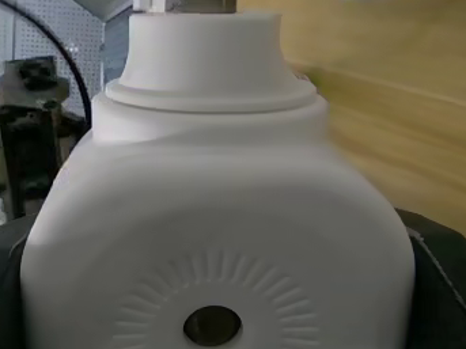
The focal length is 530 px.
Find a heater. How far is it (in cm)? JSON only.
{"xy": [211, 317], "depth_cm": 7.8}
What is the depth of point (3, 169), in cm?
25.5
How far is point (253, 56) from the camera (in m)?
0.071
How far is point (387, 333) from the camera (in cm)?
7.4
